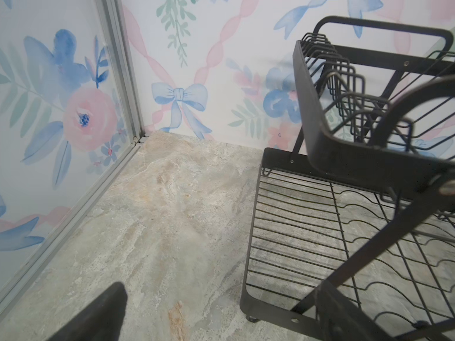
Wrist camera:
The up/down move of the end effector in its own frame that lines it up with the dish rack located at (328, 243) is 16 cm down.
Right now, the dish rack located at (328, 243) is 31 cm from the gripper tips.
